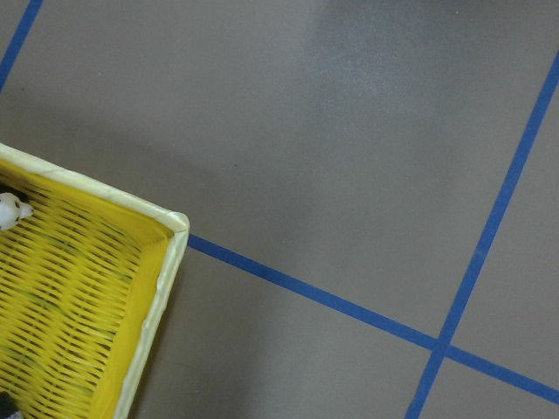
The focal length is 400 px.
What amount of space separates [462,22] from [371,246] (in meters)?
0.20

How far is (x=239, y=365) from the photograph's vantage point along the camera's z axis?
0.31 m

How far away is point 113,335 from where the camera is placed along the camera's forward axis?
0.985 ft

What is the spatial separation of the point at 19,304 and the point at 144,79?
0.20 meters

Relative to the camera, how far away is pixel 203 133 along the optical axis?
0.32 m

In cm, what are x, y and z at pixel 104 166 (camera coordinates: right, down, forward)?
(-13.8, -3.3, 31.7)

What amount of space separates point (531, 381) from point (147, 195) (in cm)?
33.3

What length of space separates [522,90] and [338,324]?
9.35 inches

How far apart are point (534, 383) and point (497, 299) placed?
0.233 feet

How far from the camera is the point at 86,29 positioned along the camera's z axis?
0.32 meters

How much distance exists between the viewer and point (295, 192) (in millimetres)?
318

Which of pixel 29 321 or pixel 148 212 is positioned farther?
pixel 29 321

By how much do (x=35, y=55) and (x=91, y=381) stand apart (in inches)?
10.22

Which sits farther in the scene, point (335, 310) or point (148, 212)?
point (335, 310)

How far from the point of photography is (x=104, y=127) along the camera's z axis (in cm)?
31.9

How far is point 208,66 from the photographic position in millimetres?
322

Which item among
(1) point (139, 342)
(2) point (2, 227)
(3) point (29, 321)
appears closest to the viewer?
(1) point (139, 342)

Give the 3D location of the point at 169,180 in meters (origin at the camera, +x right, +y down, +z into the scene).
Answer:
(-0.087, -0.022, 0.317)

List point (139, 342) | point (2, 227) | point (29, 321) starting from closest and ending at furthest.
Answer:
point (139, 342), point (2, 227), point (29, 321)

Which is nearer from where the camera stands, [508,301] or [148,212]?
[148,212]

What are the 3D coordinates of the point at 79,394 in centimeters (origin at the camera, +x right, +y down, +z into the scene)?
(-14.9, 14.0, 29.9)

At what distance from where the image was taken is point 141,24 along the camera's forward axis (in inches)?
12.70

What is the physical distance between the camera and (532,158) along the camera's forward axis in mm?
319
